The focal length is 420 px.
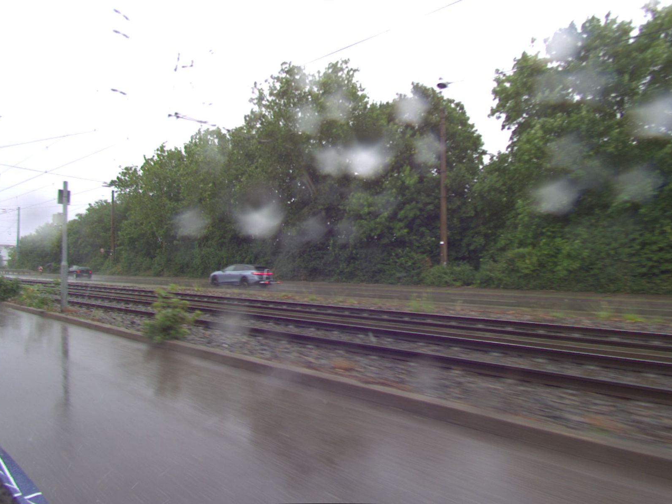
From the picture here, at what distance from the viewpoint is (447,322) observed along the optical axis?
414 inches

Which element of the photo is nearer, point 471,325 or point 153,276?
point 471,325

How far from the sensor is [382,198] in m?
29.8

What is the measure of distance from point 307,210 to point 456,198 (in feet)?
36.8

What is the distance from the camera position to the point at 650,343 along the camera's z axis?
7.92m

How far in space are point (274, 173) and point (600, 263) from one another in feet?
74.2

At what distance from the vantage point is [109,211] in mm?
59270

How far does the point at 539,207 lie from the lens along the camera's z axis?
24.0 m

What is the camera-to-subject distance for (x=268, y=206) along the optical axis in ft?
113

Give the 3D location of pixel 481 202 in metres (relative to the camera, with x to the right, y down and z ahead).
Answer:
(10.04, -3.36, 29.16)

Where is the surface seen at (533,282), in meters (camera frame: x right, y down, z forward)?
(11.18, 1.69, 23.92)

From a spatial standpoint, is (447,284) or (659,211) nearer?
(659,211)

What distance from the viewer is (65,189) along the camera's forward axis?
11.6 m

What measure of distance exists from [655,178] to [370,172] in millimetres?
16313

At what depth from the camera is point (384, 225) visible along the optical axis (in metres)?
28.6

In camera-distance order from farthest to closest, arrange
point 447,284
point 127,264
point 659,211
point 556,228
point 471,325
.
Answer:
point 127,264 → point 447,284 → point 556,228 → point 659,211 → point 471,325

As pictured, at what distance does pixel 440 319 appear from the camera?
10.8m

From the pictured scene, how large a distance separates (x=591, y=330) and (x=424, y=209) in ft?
68.0

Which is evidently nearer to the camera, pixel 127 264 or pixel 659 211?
pixel 659 211

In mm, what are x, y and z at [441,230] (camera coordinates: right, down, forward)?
(7388, -1474, 29461)

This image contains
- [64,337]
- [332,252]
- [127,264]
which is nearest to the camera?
[64,337]

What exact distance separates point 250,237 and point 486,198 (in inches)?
850

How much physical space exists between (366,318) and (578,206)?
19.3 m
